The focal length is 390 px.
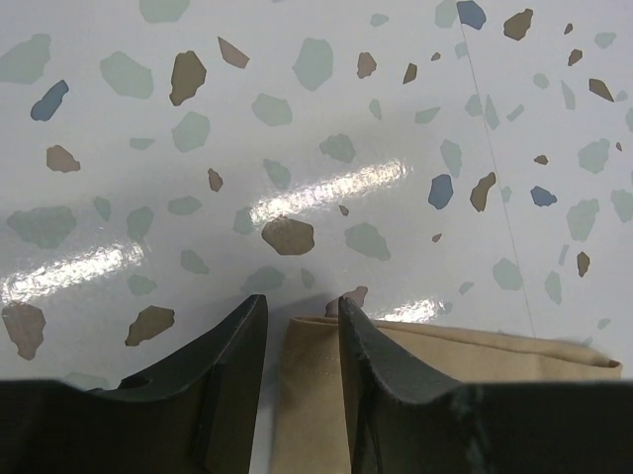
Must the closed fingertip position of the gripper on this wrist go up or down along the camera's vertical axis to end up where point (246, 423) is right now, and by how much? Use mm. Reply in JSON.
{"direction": "down", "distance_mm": 25}

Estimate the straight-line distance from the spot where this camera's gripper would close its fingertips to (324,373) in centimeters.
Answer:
3.4

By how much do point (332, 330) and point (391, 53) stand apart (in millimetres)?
119

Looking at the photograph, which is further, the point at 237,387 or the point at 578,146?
the point at 578,146

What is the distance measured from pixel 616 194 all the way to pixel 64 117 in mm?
253

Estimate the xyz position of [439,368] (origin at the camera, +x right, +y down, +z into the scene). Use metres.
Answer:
(0.053, 0.059, 0.175)

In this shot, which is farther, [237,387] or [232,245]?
[232,245]

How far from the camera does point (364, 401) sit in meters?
0.068

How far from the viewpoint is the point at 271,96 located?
0.492ft

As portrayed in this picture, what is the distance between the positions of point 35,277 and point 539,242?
0.213 meters

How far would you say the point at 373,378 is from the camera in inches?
2.92

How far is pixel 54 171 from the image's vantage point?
0.433ft

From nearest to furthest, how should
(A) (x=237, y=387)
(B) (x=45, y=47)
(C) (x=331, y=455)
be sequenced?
1. (A) (x=237, y=387)
2. (B) (x=45, y=47)
3. (C) (x=331, y=455)

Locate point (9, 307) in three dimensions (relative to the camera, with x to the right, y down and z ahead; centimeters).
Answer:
(-10.7, 2.3, 13.0)

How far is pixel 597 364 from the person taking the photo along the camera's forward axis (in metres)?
0.199

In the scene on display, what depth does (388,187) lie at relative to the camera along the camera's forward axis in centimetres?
16.5

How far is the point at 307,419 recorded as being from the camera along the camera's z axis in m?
0.160

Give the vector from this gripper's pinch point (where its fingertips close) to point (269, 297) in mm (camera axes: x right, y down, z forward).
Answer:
(-13, -2, 5)

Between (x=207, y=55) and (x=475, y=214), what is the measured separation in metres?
0.131

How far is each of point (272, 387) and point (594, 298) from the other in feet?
0.558

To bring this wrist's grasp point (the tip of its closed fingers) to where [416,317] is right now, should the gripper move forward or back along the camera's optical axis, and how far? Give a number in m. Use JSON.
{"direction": "forward", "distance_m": 0.023}

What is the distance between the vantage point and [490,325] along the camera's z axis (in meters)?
0.182

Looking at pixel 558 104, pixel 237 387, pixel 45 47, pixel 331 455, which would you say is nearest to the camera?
pixel 237 387

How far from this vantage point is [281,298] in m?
0.155

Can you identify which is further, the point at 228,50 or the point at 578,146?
the point at 578,146

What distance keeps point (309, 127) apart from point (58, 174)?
9.2 cm

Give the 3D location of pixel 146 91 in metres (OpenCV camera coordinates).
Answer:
(-0.064, -0.054, 0.138)
